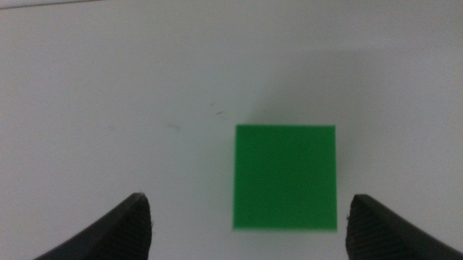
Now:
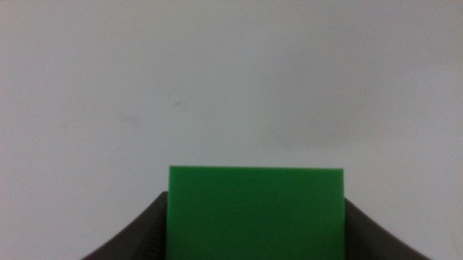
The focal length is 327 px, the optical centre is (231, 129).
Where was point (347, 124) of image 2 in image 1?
[385, 154]
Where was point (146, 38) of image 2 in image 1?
[177, 45]
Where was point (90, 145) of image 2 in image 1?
[113, 156]
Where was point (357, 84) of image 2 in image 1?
[399, 112]
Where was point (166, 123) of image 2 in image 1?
[193, 138]
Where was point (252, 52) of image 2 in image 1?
[290, 68]
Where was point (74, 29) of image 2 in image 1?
[99, 29]
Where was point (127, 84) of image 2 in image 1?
[154, 93]
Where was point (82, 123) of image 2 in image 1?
[105, 131]
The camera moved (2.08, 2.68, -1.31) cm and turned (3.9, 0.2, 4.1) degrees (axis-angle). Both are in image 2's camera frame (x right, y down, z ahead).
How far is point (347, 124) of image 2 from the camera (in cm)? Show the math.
Same point in image 1: (385, 154)
Lens distortion: small
Without the rotation = (385, 154) rotated by (-3.9, -0.2, -4.1) degrees = (387, 165)
Disparity in y = 165 − 124 = 41 px
Pixels from centre = 165 − 129 = 36 px
Depth = (focal length × move down − pixels from centre × move ahead) ÷ disparity = (327 × 2.68 − 36 × (-1.31)) ÷ 41 = (876.36 − (-47.16)) ÷ 41 = 923.52 ÷ 41 = 22.5 cm
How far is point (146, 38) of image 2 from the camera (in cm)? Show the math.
Same point in image 1: (177, 45)
Lens distortion: small
Without the rotation = (177, 45) rotated by (-3.9, -0.2, -4.1) degrees = (172, 72)
Disparity in y = 72 − 38 = 34 px
Pixels from centre = 72 − 129 = -57 px
Depth = (focal length × move down − pixels from centre × move ahead) ÷ disparity = (327 × 2.68 − (-57) × (-1.31)) ÷ 34 = (876.36 − 74.67) ÷ 34 = 801.69 ÷ 34 = 23.6 cm
